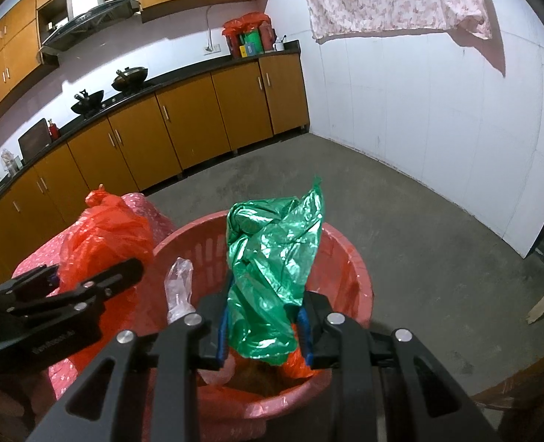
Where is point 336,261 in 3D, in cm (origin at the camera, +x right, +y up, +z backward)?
(8.0, -5.0, -27.3)

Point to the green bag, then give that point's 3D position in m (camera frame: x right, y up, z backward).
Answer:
(269, 276), at (-0.001, -0.025, -0.101)

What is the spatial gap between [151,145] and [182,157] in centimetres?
26.5

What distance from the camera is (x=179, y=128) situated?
1.454 metres

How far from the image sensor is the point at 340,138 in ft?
5.340

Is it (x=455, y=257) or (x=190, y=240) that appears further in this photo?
(x=455, y=257)

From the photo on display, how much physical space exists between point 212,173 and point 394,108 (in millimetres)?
1324

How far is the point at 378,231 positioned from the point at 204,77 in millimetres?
1470

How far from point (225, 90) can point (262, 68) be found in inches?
13.11

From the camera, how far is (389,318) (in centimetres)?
61.2

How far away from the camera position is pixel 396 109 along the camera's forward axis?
1.024 meters

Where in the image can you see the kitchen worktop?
(187, 70)

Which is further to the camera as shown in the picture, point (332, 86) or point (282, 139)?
point (282, 139)

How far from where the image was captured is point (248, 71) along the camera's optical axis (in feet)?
4.698

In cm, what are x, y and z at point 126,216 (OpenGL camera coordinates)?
(-11.0, 0.3, -14.8)

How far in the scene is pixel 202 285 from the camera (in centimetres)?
34.5

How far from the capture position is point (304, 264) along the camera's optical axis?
105mm

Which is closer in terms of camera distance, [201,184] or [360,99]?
[360,99]

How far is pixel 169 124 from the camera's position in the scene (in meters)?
1.403
